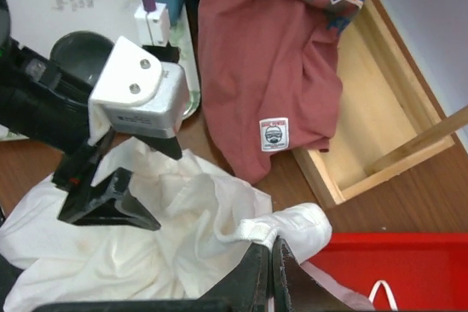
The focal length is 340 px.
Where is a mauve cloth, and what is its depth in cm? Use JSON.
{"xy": [268, 47], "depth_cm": 43.1}
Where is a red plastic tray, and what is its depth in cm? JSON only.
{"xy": [433, 271], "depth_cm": 53.9}
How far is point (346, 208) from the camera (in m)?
0.532
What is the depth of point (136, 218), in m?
0.292
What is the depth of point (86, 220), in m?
0.279
